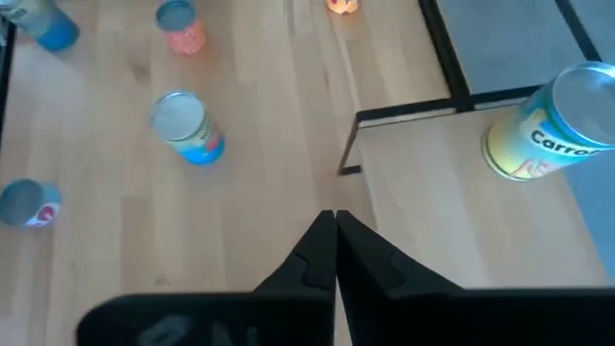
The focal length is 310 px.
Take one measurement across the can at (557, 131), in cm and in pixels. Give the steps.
Actual size: about 6.6 cm
Edge pixels: (540, 88), (570, 164)
Size in the image = sqrt((570 - 540)^2 + (164 - 88)^2) = 82 px
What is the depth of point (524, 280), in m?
0.279
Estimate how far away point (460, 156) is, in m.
0.313
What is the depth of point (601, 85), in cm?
23.0
